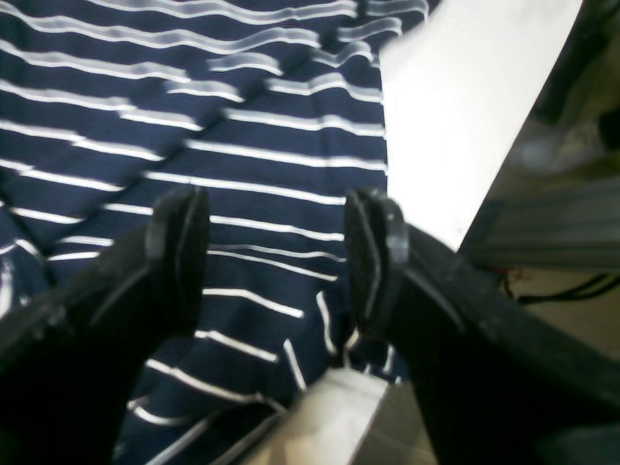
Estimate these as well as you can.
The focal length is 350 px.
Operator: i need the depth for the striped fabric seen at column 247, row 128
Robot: 10.0 in
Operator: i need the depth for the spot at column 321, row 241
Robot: 9.9 in
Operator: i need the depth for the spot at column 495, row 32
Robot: 10.8 in
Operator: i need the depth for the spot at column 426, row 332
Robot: 3.0 in
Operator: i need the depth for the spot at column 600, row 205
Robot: 11.5 in
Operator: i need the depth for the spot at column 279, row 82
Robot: 10.2 in
